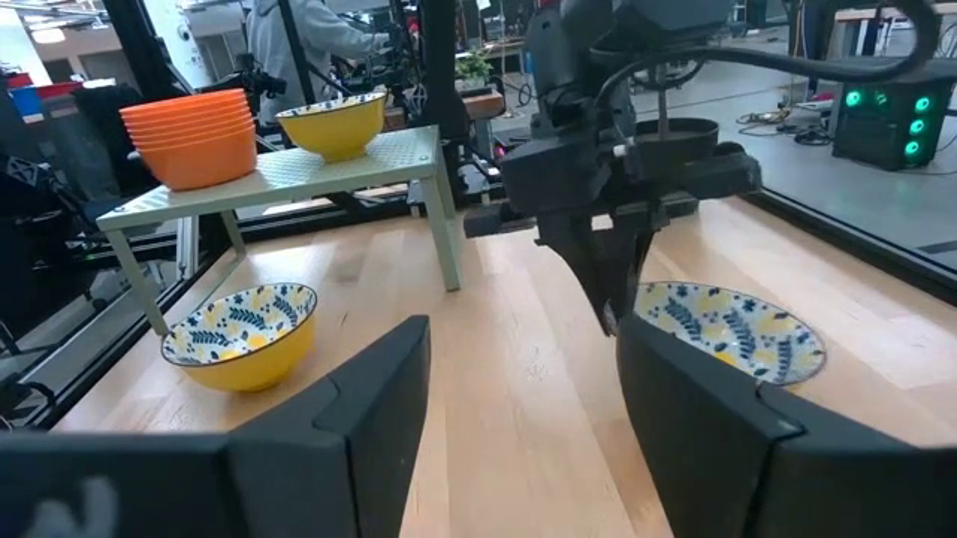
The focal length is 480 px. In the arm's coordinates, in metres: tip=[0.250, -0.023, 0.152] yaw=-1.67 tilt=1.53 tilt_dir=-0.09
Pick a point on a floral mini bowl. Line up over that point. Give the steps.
Floral mini bowl: pixel (722, 320)
Spot straight below the gripper: below the image
Error right in the image ≈ 0.148 m
Error up in the image ≈ 0.213 m
Image right, in the arm's axes = (cos(yaw), sin(yaw)) = (cos(-1.67), sin(-1.67)) = (-0.099, -0.995)
Image up, in the arm's axes = (-sin(yaw), cos(yaw)) = (0.995, -0.099)
Move = error right × image right + error up × image up = 0.148 × (-0.099, -0.995) + 0.213 × (0.995, -0.099) = (0.197, -0.168) m
Target = tip + move = (0.250, -0.023) + (0.197, -0.168) = (0.447, -0.191) m
Length of the move = √(0.197² + (-0.168)²) = 0.259 m
Already lined up (within 0.02 m)? 0.259 ≥ 0.02, so no
